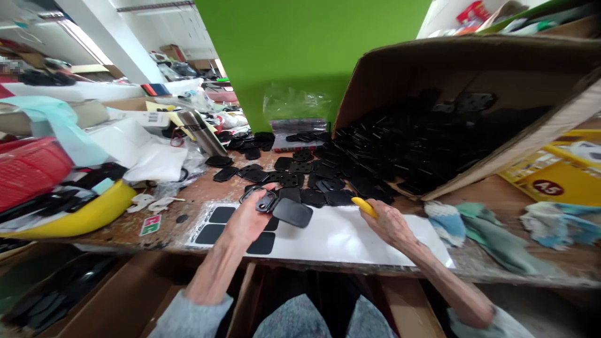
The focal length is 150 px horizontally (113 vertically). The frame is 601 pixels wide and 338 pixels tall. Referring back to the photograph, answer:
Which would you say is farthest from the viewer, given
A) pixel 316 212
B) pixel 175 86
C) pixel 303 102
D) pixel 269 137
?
pixel 175 86

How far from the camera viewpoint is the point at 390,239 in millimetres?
244

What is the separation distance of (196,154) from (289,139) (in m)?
0.38

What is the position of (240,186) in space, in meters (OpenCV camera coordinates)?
(-0.204, 0.078, 0.475)

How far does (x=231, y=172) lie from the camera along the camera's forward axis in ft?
1.73

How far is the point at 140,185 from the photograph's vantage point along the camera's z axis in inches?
18.37

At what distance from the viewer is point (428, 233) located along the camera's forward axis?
0.32 meters

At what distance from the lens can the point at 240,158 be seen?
1.990 feet

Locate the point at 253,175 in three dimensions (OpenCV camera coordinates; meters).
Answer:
(-0.172, 0.036, 0.500)

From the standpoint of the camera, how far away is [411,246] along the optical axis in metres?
0.23

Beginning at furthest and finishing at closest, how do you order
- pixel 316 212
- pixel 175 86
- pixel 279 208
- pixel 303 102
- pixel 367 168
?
1. pixel 175 86
2. pixel 303 102
3. pixel 367 168
4. pixel 316 212
5. pixel 279 208

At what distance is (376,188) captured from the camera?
1.431ft

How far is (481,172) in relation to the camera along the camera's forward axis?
0.27 metres

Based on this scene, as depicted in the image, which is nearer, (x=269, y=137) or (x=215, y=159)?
(x=215, y=159)

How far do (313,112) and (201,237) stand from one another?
64.2 cm

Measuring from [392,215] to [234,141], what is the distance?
0.71 meters

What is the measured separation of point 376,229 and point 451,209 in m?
0.21

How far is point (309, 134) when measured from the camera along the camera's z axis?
0.63m

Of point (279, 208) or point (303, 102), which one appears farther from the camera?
point (303, 102)

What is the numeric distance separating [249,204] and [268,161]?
35.3 centimetres

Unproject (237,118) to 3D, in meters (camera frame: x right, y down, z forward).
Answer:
(-0.392, -0.388, 0.874)

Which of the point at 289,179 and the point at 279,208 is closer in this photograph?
the point at 279,208

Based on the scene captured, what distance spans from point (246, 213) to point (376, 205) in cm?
24.8
